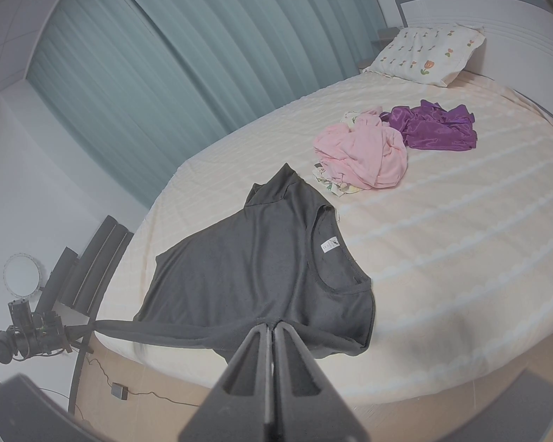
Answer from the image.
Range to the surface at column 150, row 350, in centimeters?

Looks like 33.0 cm.

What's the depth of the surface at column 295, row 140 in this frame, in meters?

About 0.675 m from the camera.

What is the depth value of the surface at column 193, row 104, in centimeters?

Roughly 138.2 cm from the viewpoint.

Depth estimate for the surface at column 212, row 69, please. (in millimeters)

Looks like 1172 mm.

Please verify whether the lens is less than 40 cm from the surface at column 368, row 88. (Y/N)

N

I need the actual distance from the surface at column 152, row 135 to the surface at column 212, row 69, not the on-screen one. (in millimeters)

Straight line: 941 mm.

